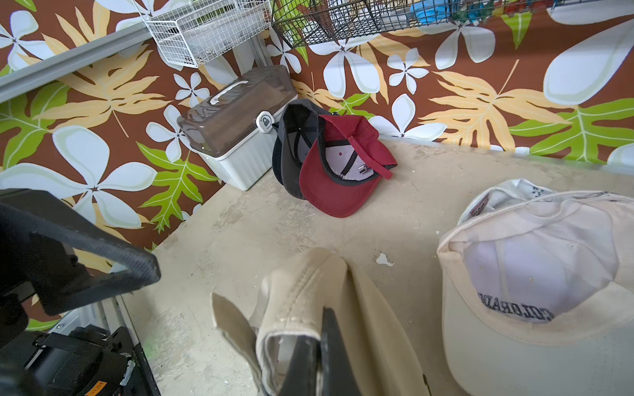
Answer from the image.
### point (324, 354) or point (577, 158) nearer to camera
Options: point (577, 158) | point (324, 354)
point (324, 354)

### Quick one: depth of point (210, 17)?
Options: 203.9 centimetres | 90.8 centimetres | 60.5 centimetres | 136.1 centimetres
60.5 centimetres

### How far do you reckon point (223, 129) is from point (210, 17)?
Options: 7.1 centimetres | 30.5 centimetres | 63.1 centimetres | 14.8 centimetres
30.5 centimetres

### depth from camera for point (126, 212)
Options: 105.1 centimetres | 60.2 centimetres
60.2 centimetres

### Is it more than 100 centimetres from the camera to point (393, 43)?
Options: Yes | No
No

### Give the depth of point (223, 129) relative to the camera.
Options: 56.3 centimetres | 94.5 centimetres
56.3 centimetres

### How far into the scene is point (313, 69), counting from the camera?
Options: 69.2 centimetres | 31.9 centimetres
69.2 centimetres

